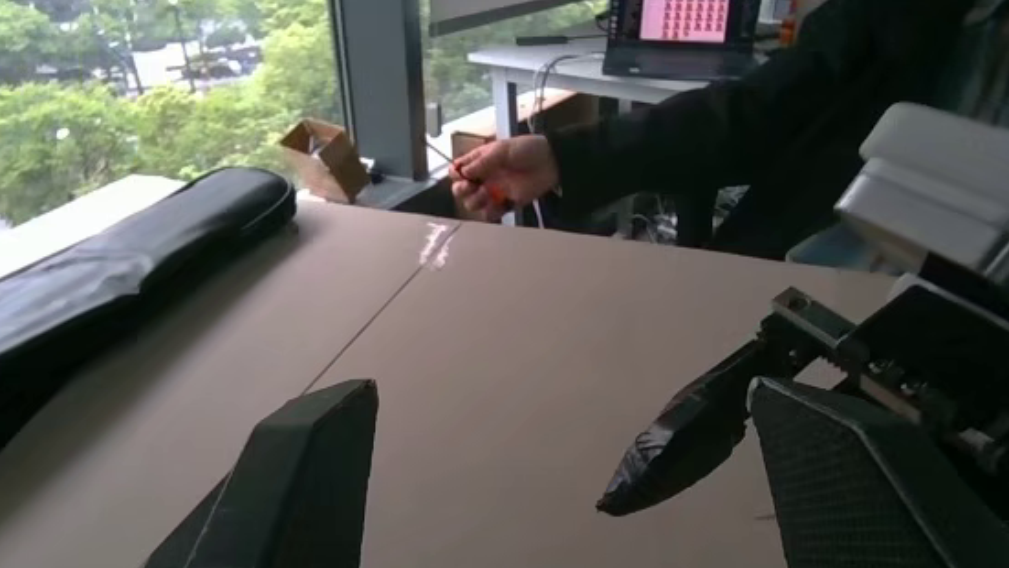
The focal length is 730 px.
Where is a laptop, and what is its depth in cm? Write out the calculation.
Pixel: (685, 0)
Endpoints: (613, 6), (757, 16)
Size in pixels = √((757 − 613)² + (16 − 6)²) = 144 px
True size ≈ 23.1 cm
Distance = focal length × true size ÷ size in pixels = 730 × 23.1 ÷ 144 = 117.1 cm
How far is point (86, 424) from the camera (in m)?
0.39
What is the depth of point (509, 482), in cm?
36.0
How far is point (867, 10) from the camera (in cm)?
80.7
